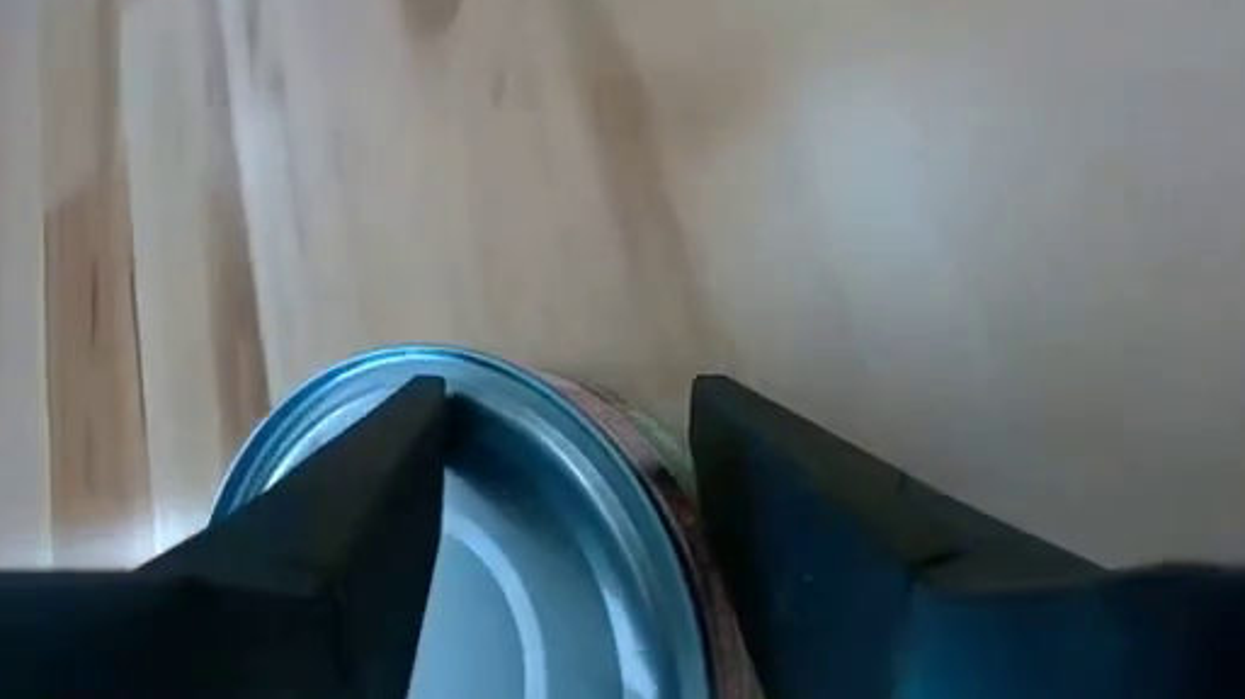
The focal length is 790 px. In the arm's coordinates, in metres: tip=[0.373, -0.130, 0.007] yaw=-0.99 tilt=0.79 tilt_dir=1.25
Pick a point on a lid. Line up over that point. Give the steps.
Lid: pixel (503, 564)
Spot straight below the gripper: (580, 415)
Error right in the image ≈ -0.006 m
Error up in the image ≈ -0.019 m
Image right, in the arm's axes = (cos(yaw), sin(yaw)) = (cos(-0.99), sin(-0.99)) = (0.549, -0.836)
Image up, in the arm's axes = (-sin(yaw), cos(yaw)) = (0.836, 0.549)
Move = error right × image right + error up × image up = -0.006 × (0.549, -0.836) + (-0.019) × (0.836, 0.549) = (-0.019, -0.005) m
Goal = tip + move = (0.373, -0.130) + (-0.019, -0.005) = (0.354, -0.135) m
Distance to move = √((-0.019)² + (-0.005)²) = 0.01965 m
Lined up before the move (within 0.02 m)? 0.01965 < 0.02, so yes
